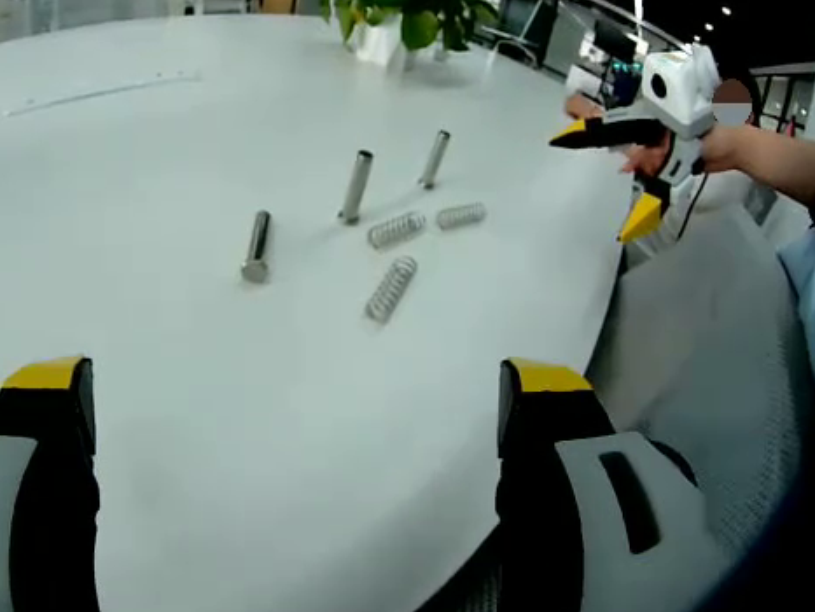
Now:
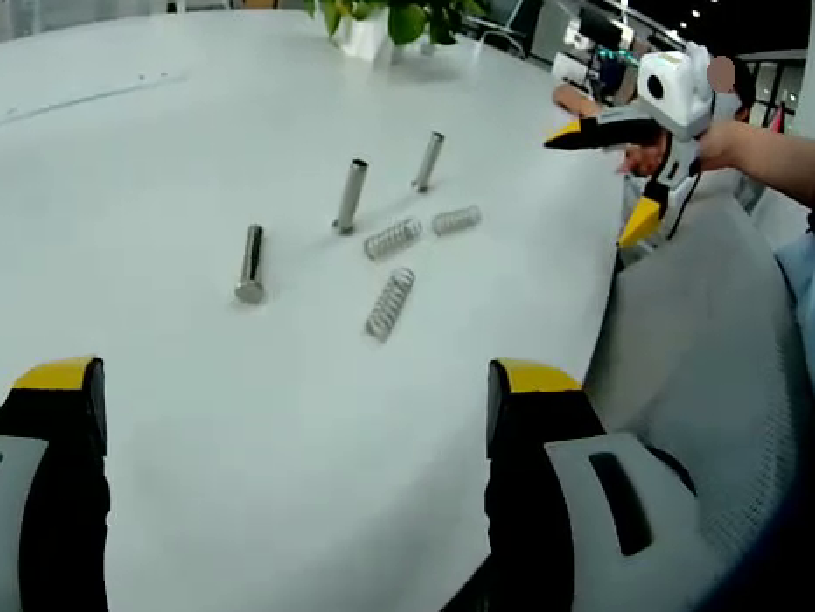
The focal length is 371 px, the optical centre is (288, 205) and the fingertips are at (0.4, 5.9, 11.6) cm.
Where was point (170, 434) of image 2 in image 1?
[167, 415]
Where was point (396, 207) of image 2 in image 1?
[401, 201]
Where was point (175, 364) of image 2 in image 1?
[177, 343]
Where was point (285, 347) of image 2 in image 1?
[286, 327]
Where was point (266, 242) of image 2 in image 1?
[273, 228]
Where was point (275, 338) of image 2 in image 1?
[276, 322]
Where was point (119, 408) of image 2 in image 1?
[118, 391]
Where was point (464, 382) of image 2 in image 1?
[469, 377]
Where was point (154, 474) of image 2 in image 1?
[149, 459]
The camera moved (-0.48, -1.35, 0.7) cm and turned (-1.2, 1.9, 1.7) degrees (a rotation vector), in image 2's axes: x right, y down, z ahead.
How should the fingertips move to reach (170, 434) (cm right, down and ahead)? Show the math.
In image 1: (167, 415)
Lens distortion: too large to triangulate
Depth by eye ≈ 14.2 cm
Right of the camera ≈ -5.5 cm
Down from the camera ≈ 10.6 cm
From the fingertips = (right, down, depth) − fingertips = (-5.5, 10.6, 14.2) − (0.4, 5.9, 11.6) = (-5.9, 4.7, 2.6) cm
Would the fingertips close on that exact spot? no
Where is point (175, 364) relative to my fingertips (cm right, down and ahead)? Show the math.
In image 1: (177, 343)
Lens distortion: too large to triangulate
Depth by eye ≈ 17.3 cm
Right of the camera ≈ -5.8 cm
Down from the camera ≈ 8.2 cm
From the fingertips = (right, down, depth) − fingertips = (-5.8, 8.2, 17.3) − (0.4, 5.9, 11.6) = (-6.2, 2.3, 5.7) cm
Would the fingertips close on that exact spot? no
